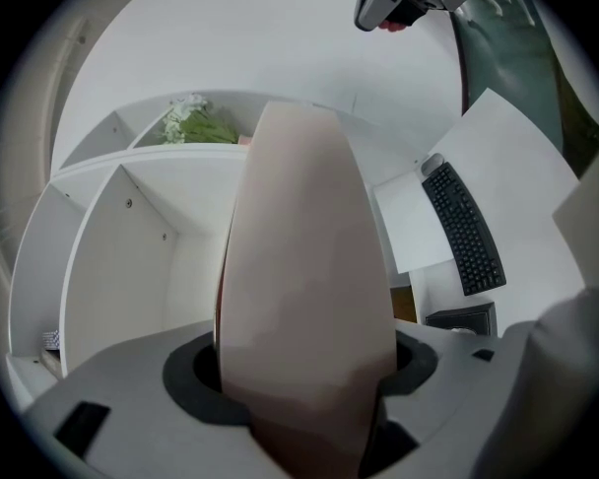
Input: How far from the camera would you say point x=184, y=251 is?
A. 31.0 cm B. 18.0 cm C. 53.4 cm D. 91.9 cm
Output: A
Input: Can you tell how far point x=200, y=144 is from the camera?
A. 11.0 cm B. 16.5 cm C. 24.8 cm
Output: B
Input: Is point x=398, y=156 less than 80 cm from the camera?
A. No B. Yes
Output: B
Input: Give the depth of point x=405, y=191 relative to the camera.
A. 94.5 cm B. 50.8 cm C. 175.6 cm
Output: B
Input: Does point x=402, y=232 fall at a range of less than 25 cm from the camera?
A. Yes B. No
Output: B
